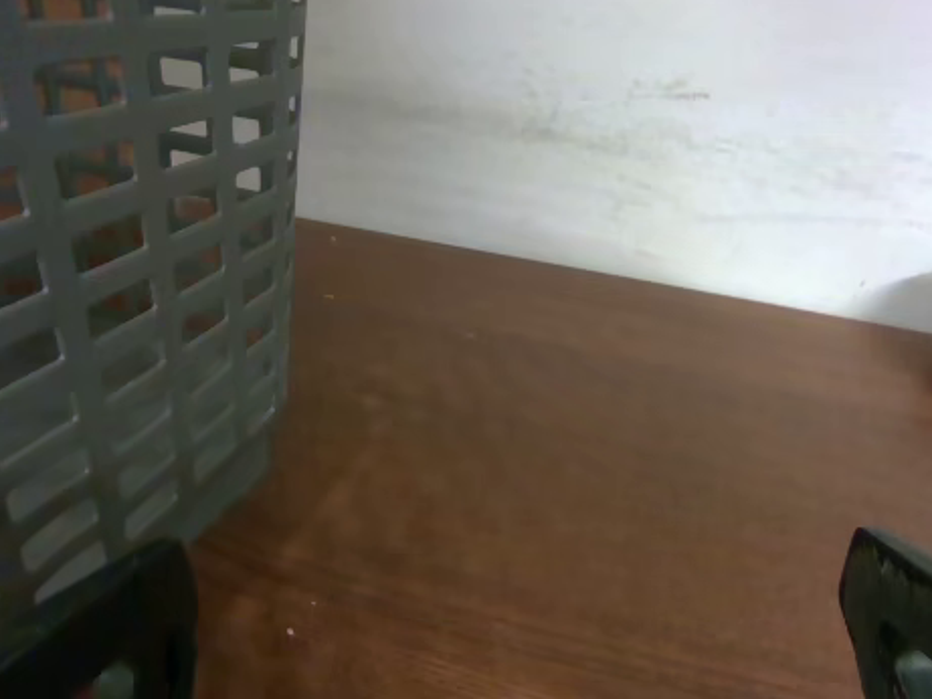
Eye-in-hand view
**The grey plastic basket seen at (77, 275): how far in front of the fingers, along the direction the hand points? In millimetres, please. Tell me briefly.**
The grey plastic basket seen at (77, 275): 102 millimeters.

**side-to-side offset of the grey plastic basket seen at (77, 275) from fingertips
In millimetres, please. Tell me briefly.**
About 126 millimeters left.

